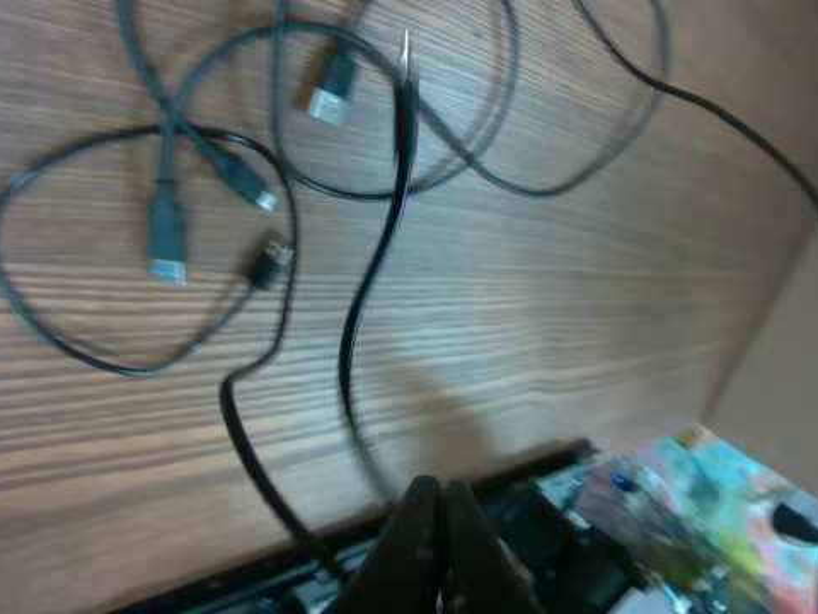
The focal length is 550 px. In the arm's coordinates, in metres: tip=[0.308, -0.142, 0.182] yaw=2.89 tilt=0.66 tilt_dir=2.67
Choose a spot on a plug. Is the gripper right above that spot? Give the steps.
Plug: at (328, 108)
Spot straight below the gripper: (156, 173)
Gap right in the picture ≈ 0.079 m
Gap up in the picture ≈ 0.014 m
Picture right, in the arm's axes = (cos(yaw), sin(yaw)) = (cos(2.89), sin(2.89)) = (-0.969, 0.249)
Picture up, in the arm's axes = (-sin(yaw), cos(yaw)) = (-0.249, -0.969)
Move = gap right · picture right + gap up · picture up = 0.079 · (-0.969, 0.249) + 0.014 · (-0.249, -0.969) = (-0.080, 0.006) m
Goal = tip + move = (0.308, -0.142) + (-0.080, 0.006) = (0.228, -0.136) m
Distance to move = √((-0.080)² + 0.006²) = 0.080 m
Lined up (within 0.02 m)? 0.080 ≥ 0.02, so no
